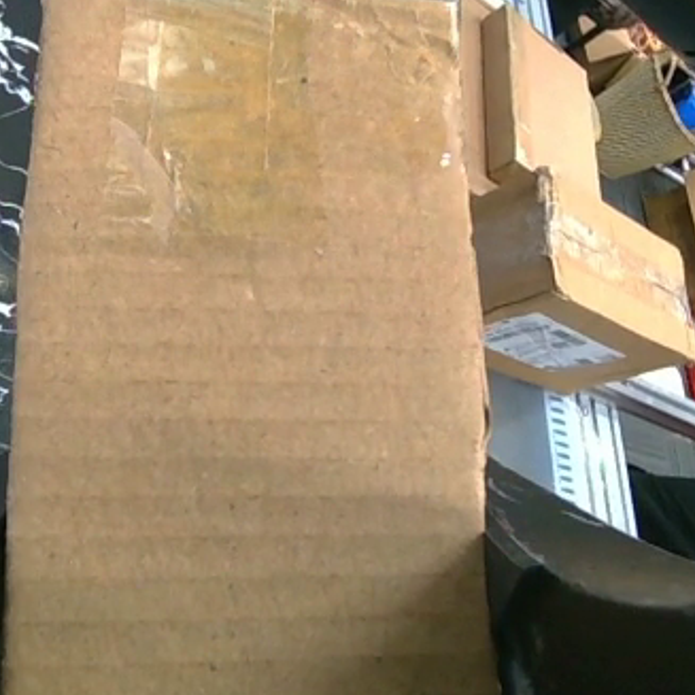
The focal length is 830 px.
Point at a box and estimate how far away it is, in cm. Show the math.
Location: (251, 619)
Opposite edges: (15, 395), (483, 395)
Apparent span = 483 - 15 = 468 px
Real span ≈ 4.9 cm
Distance = focal length × real span / apparent span = 830 × 4.9 / 468 = 8.7 cm
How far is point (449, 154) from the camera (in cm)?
9.6
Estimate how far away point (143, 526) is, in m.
0.082
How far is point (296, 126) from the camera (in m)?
0.095
